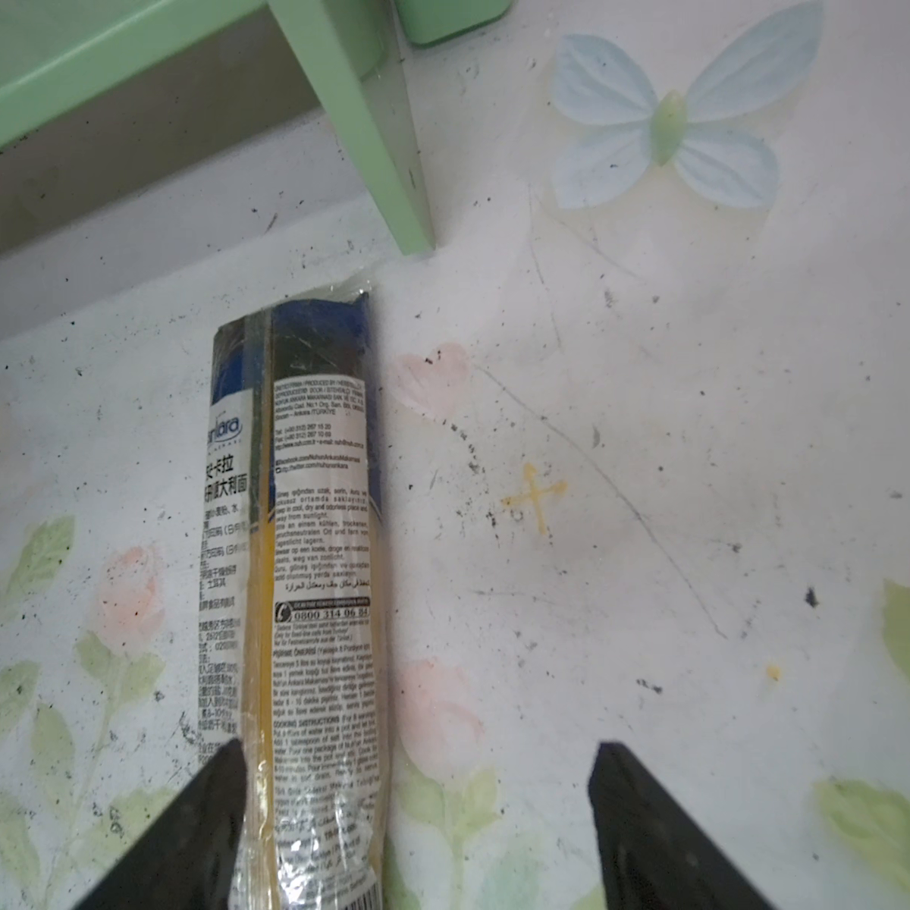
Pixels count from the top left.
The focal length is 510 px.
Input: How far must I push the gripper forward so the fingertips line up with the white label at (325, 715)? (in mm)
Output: approximately 60 mm
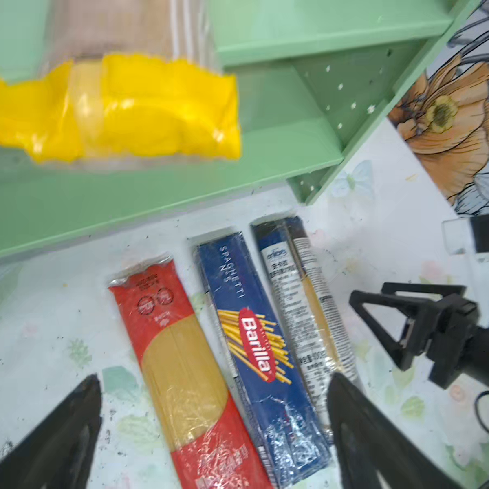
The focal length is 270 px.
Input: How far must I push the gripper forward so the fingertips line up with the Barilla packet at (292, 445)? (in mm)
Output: approximately 108 mm
